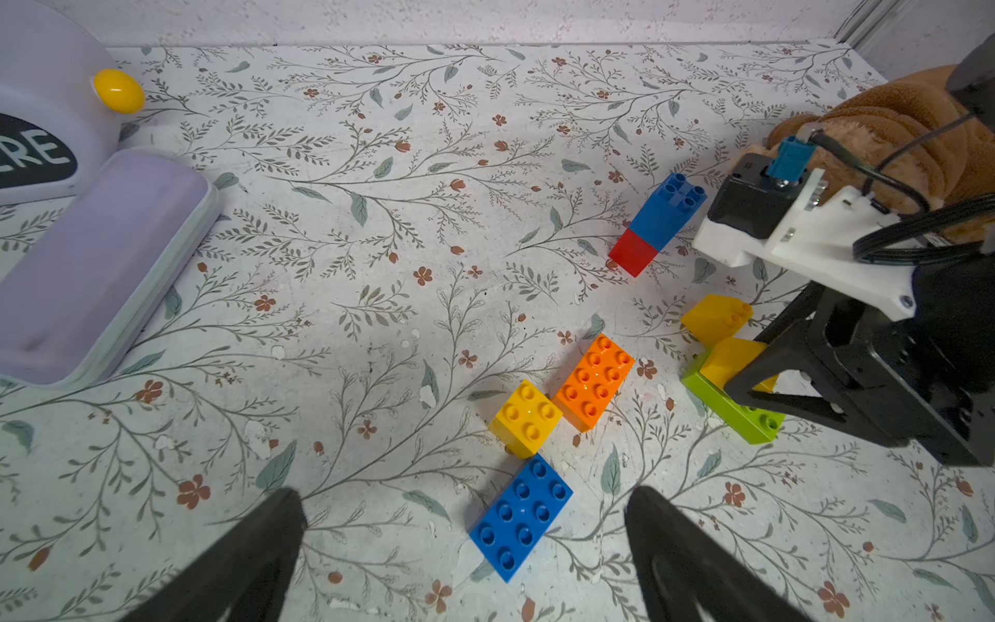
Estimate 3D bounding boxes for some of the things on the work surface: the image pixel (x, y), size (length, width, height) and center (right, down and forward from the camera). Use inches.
- red toy brick: [632, 253]; [1.2, 0.4, 1.2]; [4.6, -1.8, 12.2] in

